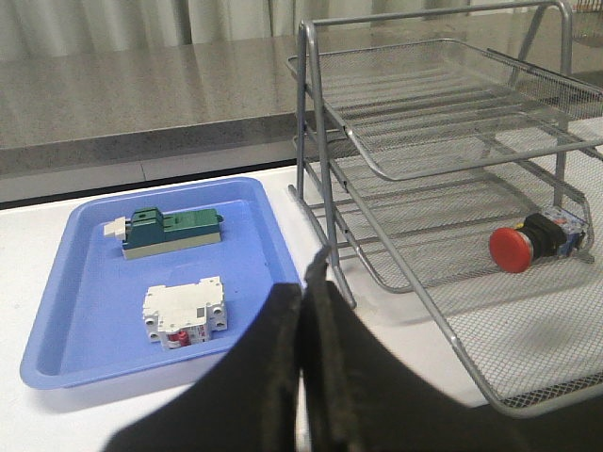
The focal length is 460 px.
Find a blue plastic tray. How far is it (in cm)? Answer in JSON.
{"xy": [89, 333], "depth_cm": 47.2}
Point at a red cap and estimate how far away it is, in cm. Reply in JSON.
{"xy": [510, 247], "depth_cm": 36.6}
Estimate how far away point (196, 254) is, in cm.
57.9
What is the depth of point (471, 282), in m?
0.506
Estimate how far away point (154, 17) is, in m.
1.189
